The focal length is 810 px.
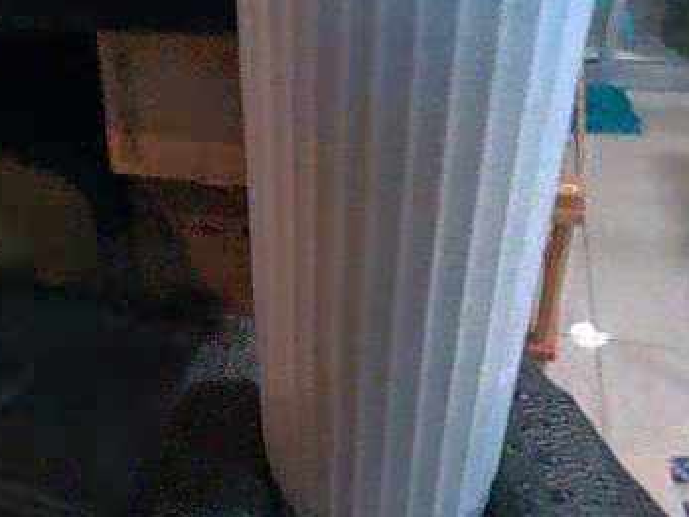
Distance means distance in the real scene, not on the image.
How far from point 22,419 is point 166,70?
0.428 m

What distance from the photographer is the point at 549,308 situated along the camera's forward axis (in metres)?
0.901

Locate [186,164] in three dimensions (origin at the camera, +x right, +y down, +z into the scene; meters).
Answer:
(-0.192, -0.113, 0.971)

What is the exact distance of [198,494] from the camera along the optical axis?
2.64 inches

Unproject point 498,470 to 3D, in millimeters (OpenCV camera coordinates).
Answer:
(13, 19, 71)

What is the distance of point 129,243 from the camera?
1090 mm

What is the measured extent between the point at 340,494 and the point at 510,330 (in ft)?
0.063

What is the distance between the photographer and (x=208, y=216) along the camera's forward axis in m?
1.046

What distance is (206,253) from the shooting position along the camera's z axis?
3.558ft

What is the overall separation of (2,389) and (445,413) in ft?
3.178

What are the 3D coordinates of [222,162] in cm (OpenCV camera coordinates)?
(-14.8, -11.4, 96.0)

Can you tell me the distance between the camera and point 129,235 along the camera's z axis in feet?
3.551

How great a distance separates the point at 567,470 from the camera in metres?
0.069

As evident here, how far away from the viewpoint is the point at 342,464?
6.3cm

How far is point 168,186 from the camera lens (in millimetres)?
1028
